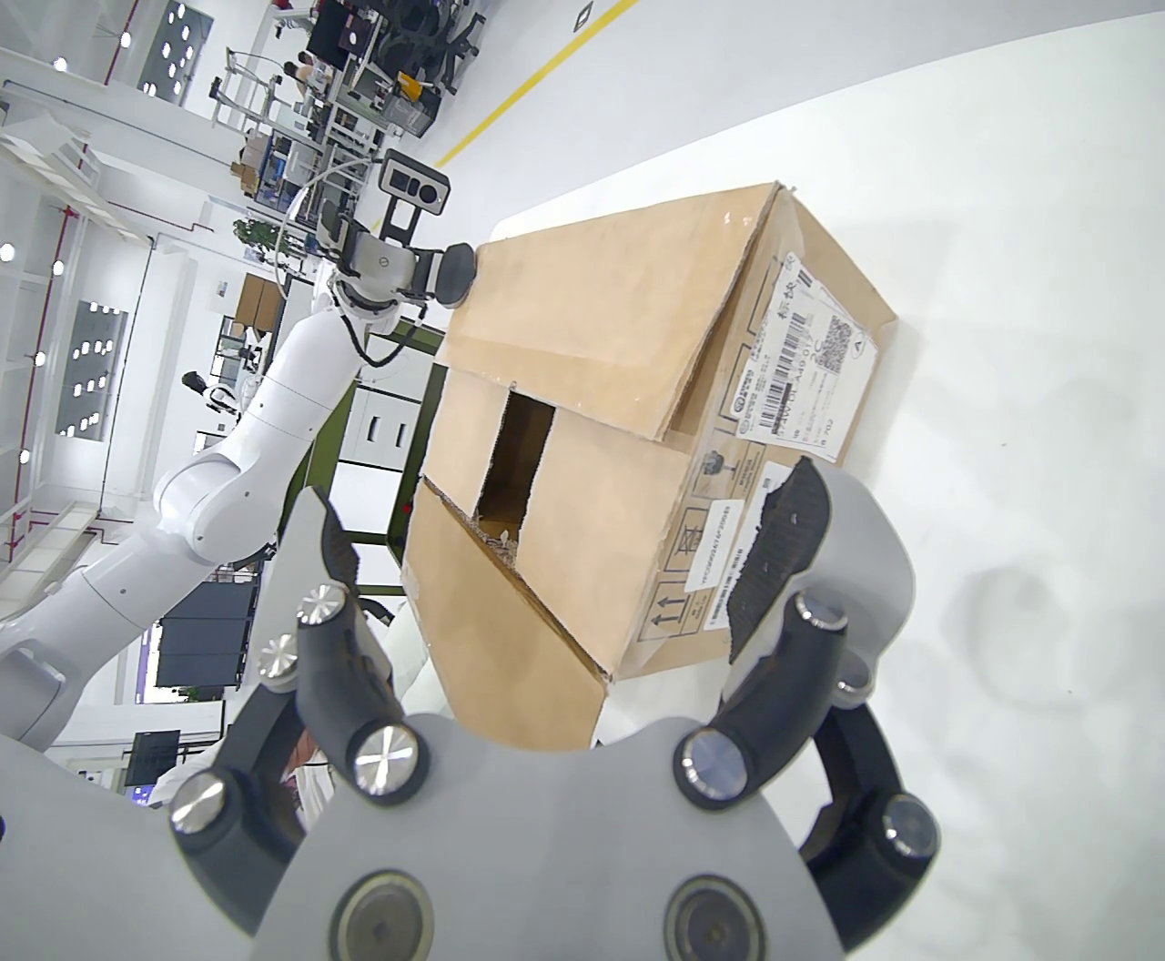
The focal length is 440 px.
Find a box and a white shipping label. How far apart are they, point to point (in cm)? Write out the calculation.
Box: at (644, 371), depth ≈ 20.4 cm
White shipping label: at (811, 361), depth ≈ 22.0 cm
Difference across the image ≈ 9.2 cm
Depth difference = 22.0 - 20.4 = 1.6 cm
Distance = √(difference across the image² + depth difference²) = √(9.2² + 1.6²) = 9.3 cm
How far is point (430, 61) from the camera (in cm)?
357.2
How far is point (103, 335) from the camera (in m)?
4.831
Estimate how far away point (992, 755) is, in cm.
19.8
